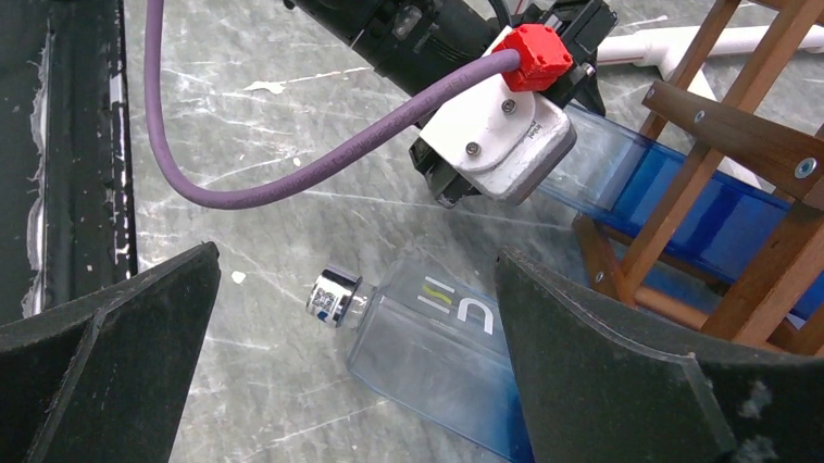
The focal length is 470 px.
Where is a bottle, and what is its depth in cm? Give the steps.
Location: (428, 357)
Opposite edges: (405, 406), (468, 288)
Span in pixels = √((468 - 405)² + (406 - 288)²) = 134 px
Real span ≈ 7.5 cm
Distance = focal length × real span / span in pixels = 470 × 7.5 / 134 = 26.3 cm
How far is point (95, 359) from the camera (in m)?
0.08
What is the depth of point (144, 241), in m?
0.36
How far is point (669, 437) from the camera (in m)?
0.06
